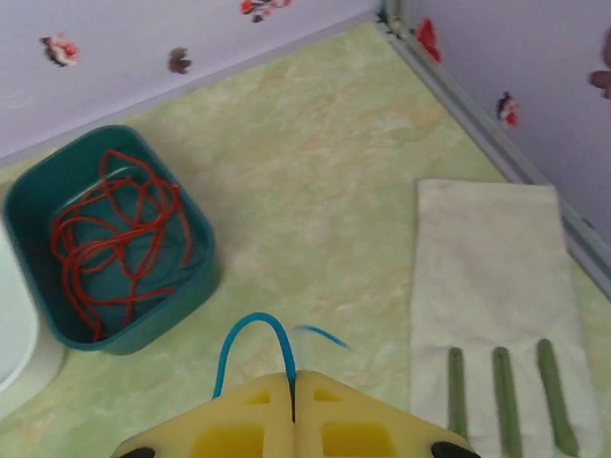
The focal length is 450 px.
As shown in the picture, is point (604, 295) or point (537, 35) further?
point (537, 35)

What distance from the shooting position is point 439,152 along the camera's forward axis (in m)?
0.496

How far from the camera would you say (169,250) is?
473 mm

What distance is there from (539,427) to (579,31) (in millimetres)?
330

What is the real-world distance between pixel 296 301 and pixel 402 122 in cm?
24.5

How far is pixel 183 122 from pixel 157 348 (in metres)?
0.293

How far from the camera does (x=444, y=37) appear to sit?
23.34 inches

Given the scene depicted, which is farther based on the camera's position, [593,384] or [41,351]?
[41,351]

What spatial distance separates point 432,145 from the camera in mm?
503

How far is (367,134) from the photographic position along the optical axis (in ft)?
1.711

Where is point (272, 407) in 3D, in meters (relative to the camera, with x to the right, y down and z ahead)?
(-0.006, 0.030, 0.076)

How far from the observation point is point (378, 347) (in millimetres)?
400

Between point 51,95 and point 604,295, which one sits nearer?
point 604,295

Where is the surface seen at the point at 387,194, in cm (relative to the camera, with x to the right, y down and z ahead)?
(8.5, -3.6, 47.8)

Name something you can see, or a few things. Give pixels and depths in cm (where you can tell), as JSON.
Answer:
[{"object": "white glove", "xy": [495, 312], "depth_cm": 39.2}, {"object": "blue cable", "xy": [259, 317]}]

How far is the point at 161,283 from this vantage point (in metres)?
0.456

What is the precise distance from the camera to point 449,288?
0.409 meters

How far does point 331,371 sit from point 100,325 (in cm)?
23.0
